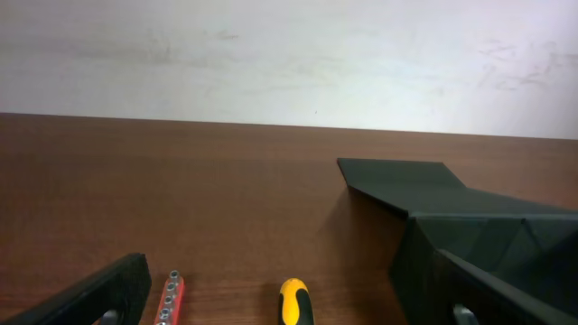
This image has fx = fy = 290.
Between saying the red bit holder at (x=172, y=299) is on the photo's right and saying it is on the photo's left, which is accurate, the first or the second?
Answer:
the second
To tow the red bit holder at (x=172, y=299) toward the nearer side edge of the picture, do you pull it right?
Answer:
no
